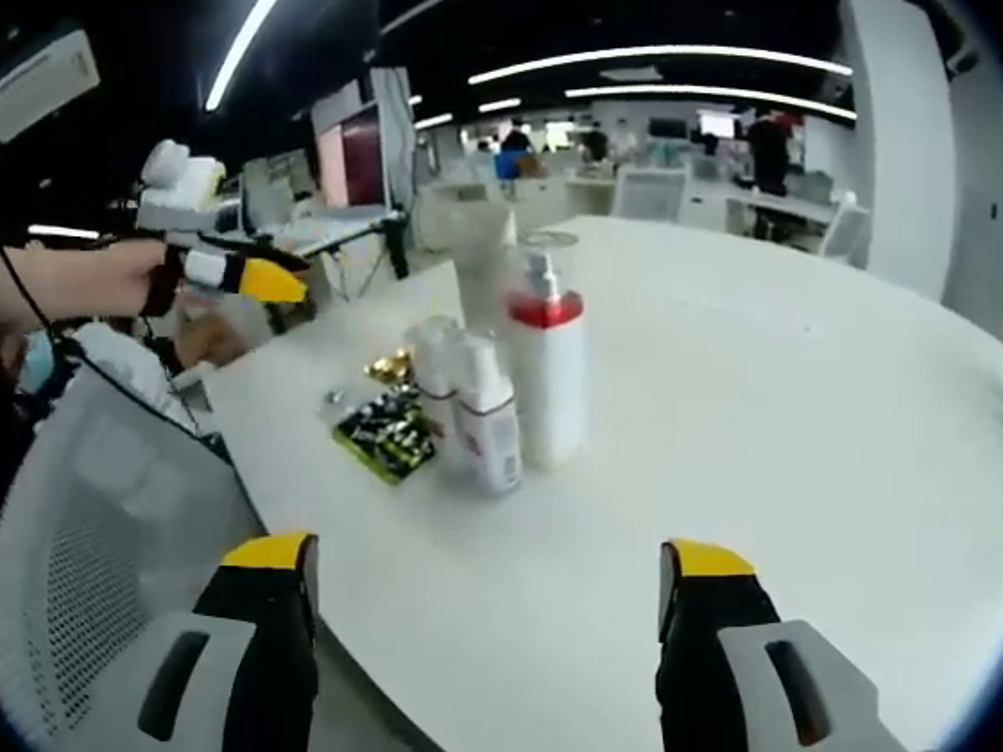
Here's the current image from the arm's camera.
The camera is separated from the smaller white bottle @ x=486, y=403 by 211 mm.
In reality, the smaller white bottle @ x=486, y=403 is 35 mm wide.
